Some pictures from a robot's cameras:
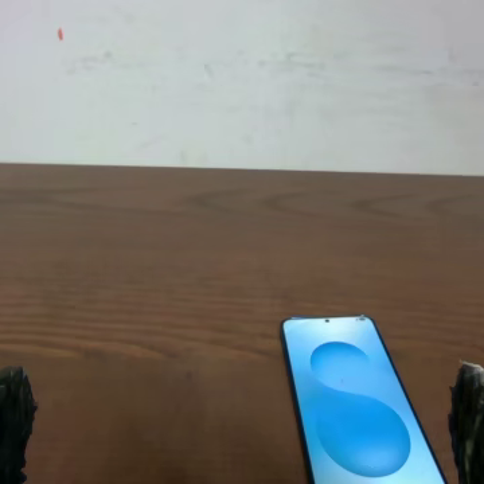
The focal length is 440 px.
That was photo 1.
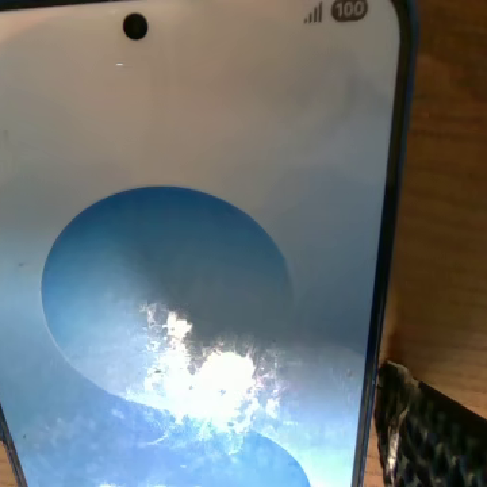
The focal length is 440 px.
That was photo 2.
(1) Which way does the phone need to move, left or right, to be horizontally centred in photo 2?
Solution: right
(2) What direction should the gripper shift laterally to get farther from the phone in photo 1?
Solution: left
